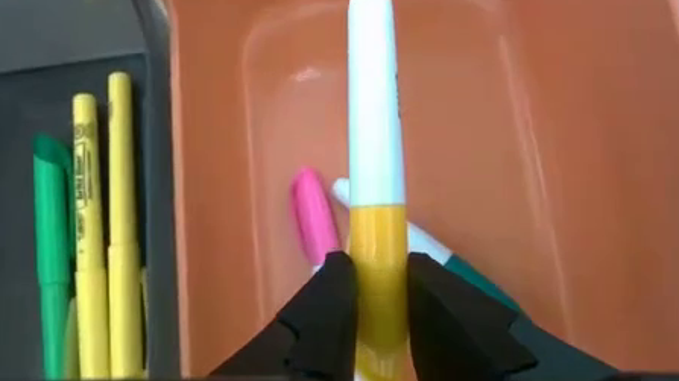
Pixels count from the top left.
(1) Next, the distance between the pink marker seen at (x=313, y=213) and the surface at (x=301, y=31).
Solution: approx. 8.2 cm
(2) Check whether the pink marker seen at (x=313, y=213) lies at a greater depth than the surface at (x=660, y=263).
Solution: yep
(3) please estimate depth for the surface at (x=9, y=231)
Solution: approx. 20.9 cm
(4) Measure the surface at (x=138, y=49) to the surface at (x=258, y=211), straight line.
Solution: approx. 9.3 cm
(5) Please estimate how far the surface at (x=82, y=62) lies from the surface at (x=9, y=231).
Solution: approx. 8.2 cm
